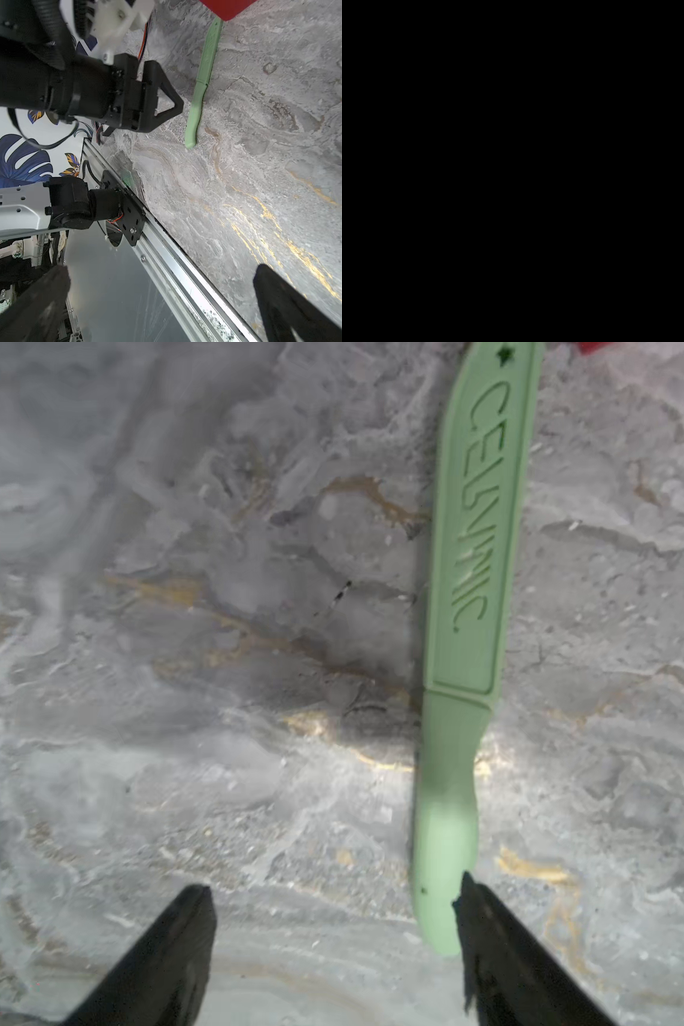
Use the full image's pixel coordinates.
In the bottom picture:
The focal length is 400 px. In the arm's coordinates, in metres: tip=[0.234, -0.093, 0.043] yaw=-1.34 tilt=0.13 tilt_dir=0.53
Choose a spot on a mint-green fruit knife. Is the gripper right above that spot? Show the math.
Mint-green fruit knife: at (466, 591)
Where the gripper would land: (342, 808)
Offset right in the picture ≈ 0.032 m
Offset up in the picture ≈ 0.065 m
Picture right, in the arm's axes = (cos(yaw), sin(yaw)) = (cos(-1.34), sin(-1.34)) = (0.229, -0.973)
Picture up, in the arm's axes = (-sin(yaw), cos(yaw)) = (0.973, 0.229)
Move = offset right * picture right + offset up * picture up = 0.032 * (0.229, -0.973) + 0.065 * (0.973, 0.229) = (0.071, -0.016) m
Target = tip + move = (0.234, -0.093) + (0.071, -0.016) = (0.305, -0.109) m
Distance to move = sqrt(0.071^2 + (-0.016)^2) = 0.073 m
Lined up (within 0.02 m)? 0.073 >= 0.02, so no
